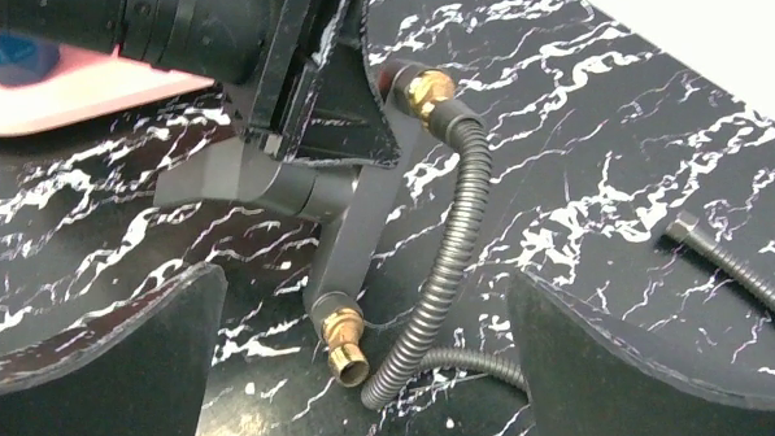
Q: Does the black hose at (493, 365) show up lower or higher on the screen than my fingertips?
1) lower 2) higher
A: 1
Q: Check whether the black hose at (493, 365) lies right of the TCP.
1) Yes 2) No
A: 1
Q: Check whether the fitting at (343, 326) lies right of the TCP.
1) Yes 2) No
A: 2
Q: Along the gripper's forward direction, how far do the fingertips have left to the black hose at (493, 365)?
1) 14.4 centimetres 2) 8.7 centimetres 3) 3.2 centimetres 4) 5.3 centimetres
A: 4
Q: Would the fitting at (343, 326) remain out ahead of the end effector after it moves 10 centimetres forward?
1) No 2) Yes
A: 1
